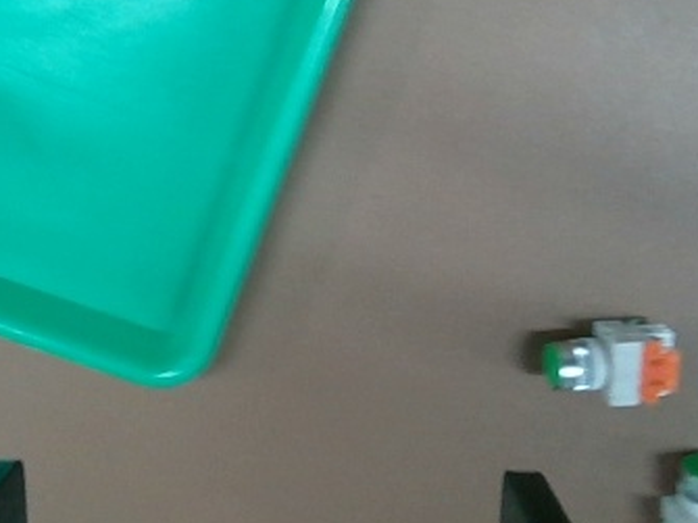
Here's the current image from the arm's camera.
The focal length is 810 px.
Q: Does the camera see the spot at (x=682, y=392) at a greater distance than the green tray at (x=267, y=121)?
Options: Yes | No
A: Yes
Q: Estimate depth: the spot at (x=692, y=144).
Options: 25.5 inches | 16.5 inches
A: 16.5 inches
Q: What's the spatial distance between the green tray at (x=267, y=121) and the spot at (x=507, y=344)?
Options: 25.1 inches | 3.8 inches | 7.1 inches | 13.4 inches
A: 7.1 inches
Q: What's the depth to the spot at (x=507, y=344)?
Options: 31.3 inches | 55.3 inches | 10.0 inches | 17.7 inches
A: 17.7 inches
